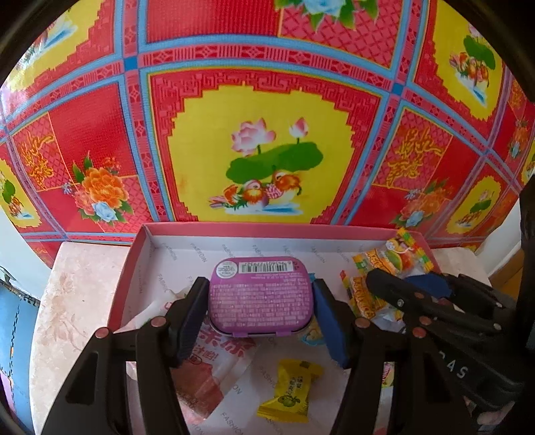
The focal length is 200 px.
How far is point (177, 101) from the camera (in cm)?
8.6
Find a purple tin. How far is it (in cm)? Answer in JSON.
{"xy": [264, 295], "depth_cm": 10.5}
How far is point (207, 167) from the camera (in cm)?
12.1
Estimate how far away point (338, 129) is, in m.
0.104
